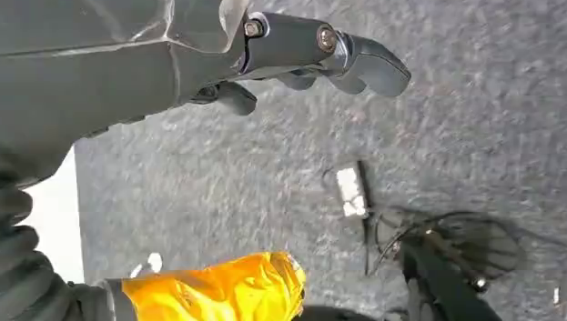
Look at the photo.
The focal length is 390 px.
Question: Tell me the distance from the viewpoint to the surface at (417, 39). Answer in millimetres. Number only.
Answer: 645

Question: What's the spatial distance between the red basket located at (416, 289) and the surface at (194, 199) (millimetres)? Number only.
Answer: not in the image

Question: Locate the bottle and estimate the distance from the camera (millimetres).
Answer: bottle not visible

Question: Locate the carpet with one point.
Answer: (505, 101)

